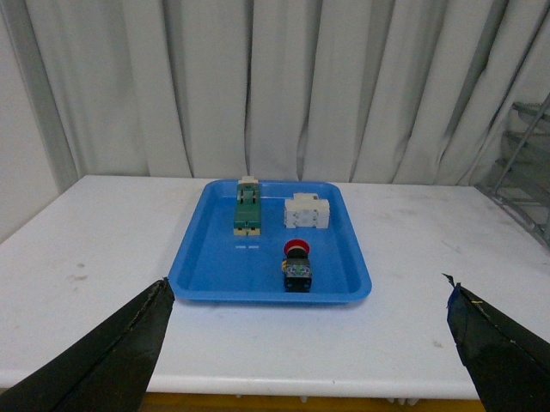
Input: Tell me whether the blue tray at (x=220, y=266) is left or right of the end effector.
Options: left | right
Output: left
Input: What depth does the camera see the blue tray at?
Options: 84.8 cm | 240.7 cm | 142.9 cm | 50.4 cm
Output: 50.4 cm
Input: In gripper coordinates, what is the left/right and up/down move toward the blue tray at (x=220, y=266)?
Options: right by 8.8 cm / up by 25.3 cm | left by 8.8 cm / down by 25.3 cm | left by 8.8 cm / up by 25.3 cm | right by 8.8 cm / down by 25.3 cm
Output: left by 8.8 cm / down by 25.3 cm
